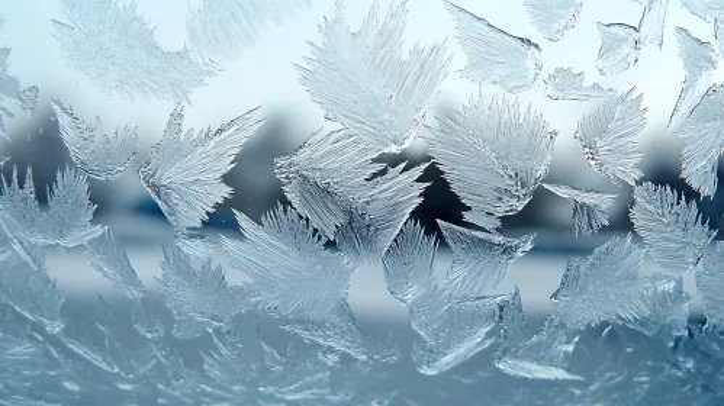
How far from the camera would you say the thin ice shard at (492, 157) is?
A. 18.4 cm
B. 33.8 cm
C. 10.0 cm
A.
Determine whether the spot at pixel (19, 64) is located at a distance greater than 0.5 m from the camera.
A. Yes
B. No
B.
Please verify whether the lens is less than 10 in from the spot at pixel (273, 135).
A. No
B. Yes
B.
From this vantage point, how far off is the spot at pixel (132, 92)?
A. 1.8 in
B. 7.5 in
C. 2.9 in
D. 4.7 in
B.
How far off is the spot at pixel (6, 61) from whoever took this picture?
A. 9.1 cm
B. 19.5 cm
B.
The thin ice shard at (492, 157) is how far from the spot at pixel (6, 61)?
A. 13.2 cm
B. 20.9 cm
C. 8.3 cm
C.
